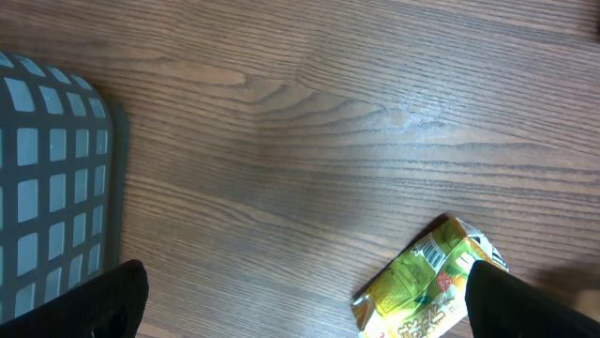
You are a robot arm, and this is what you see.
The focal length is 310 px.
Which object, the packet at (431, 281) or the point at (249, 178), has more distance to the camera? The point at (249, 178) is farther.
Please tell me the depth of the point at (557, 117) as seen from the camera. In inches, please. Roughly 10.5 in from the viewpoint.
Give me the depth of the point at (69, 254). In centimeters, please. Its depth is about 23.7 cm.
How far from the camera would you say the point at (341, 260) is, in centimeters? 30.1 cm.
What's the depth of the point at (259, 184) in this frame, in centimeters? It's roughly 30.1 cm from the lens.
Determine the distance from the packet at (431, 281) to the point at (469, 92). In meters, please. It comes to 0.169 m.
